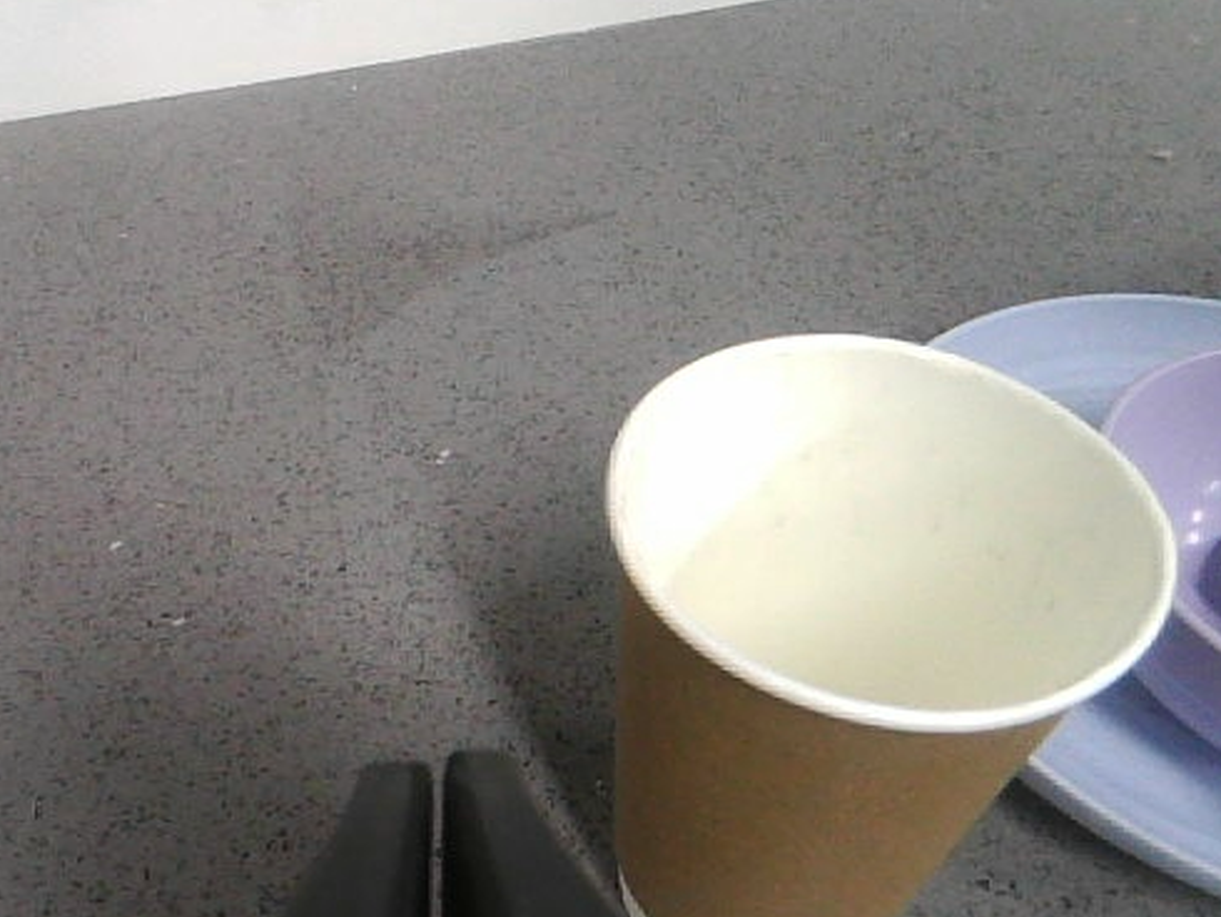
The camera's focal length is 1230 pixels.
The physical length of the cup comes to roughly 118 millimeters.
The estimated width of the cup is 82 millimeters.
The depth of the plate is 300 millimeters.
